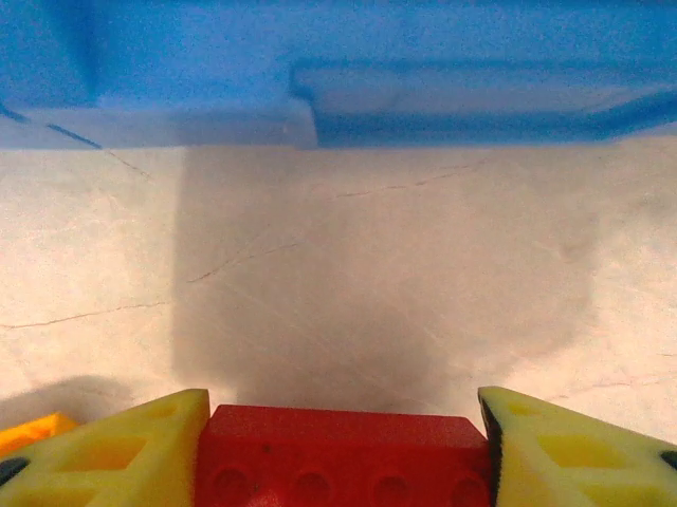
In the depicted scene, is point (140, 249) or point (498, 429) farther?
point (140, 249)

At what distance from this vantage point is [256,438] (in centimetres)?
7.8

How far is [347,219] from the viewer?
0.116 meters

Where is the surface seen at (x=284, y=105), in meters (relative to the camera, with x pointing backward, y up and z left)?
(-0.062, 0.023, 0.007)

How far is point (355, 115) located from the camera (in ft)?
0.268

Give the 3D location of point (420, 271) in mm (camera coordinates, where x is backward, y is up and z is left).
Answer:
(-119, -5, -25)

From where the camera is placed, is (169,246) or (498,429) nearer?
(498,429)

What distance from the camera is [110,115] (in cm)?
6.4

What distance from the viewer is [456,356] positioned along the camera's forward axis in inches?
4.79

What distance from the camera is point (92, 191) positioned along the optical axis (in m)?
0.108

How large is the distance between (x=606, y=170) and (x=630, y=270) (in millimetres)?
32

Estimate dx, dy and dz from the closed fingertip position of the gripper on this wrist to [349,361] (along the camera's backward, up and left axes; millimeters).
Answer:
(-26, 5, -3)

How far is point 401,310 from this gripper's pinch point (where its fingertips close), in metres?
0.037

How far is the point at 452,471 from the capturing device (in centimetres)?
7.8

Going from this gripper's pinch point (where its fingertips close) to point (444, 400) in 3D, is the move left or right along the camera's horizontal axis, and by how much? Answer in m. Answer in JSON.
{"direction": "right", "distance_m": 0.031}

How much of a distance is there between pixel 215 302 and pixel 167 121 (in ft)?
0.182

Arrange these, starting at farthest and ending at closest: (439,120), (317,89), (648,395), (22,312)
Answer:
(648,395) > (22,312) > (439,120) > (317,89)

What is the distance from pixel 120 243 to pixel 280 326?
1.91 inches

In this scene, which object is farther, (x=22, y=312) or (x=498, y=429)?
(x=22, y=312)

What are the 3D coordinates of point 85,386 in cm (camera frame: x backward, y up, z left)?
(-11.2, -3.6, 6.7)

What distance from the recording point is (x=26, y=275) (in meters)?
0.108

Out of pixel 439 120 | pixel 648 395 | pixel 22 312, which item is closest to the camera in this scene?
pixel 439 120

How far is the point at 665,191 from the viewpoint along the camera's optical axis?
125 millimetres

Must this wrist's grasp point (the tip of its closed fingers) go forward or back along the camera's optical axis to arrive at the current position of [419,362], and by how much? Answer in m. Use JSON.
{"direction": "forward", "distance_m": 0.028}

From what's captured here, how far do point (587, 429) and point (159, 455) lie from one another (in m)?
0.072

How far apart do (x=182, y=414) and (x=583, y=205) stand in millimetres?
120
